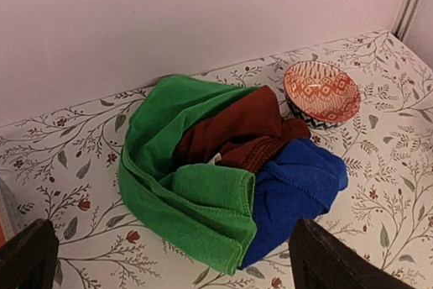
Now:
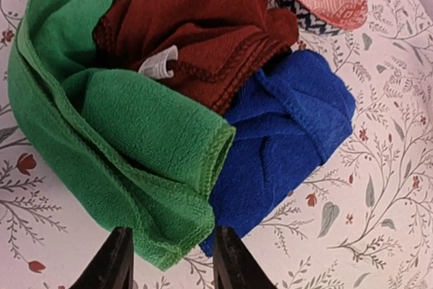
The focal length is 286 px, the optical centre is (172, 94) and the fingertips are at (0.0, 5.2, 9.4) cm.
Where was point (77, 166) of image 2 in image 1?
[171, 221]
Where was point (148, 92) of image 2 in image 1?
[208, 168]
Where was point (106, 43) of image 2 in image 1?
[181, 159]
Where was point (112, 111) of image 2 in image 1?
[190, 183]
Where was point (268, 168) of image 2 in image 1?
[271, 210]
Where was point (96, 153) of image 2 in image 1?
[182, 211]
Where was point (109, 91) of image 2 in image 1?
[187, 174]
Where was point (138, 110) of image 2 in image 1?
[203, 178]
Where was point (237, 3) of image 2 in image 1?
[258, 124]
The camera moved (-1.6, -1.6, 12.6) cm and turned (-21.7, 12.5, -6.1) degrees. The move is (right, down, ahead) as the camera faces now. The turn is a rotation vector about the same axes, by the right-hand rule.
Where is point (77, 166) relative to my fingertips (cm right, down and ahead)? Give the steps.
Match in image 1: (171, 221)
Lens distortion: too large to triangulate
Depth ≈ 14.8 cm
Right of the camera ≈ -5.2 cm
Down from the camera ≈ 4.0 cm
Offset = (right, down, depth) − fingertips = (-5.2, 4.0, 14.8) − (0.0, 5.2, 9.4) = (-5.2, -1.2, 5.4) cm
Between the fingers? no
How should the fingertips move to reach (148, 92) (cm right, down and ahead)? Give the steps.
Match in image 1: (208, 168)
Lens distortion: too large to triangulate
Depth ≈ 13.4 cm
Right of the camera = (x − centre x) × depth / focal length = (148 − 172) × 13.4 / 286 = -1.1 cm
Down from the camera = (y − centre y) × depth / focal length = (92 − 94) × 13.4 / 286 = -0.1 cm
Offset = (right, down, depth) − fingertips = (-1.1, -0.1, 13.4) − (0.0, 5.2, 9.4) = (-1.1, -5.3, 4.0) cm
Between the fingers? no
